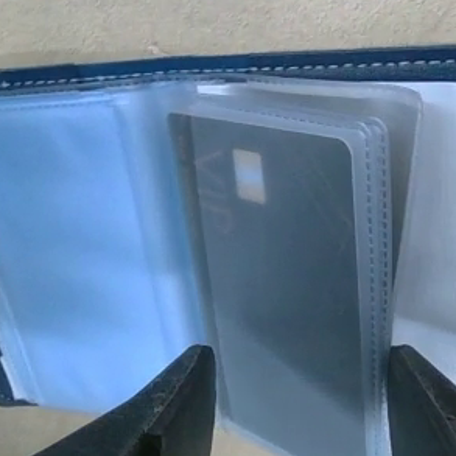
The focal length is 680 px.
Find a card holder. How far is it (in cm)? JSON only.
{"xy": [44, 154], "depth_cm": 16.2}
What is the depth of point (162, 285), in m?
0.174
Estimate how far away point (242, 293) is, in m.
0.161
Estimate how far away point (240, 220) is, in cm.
15.1
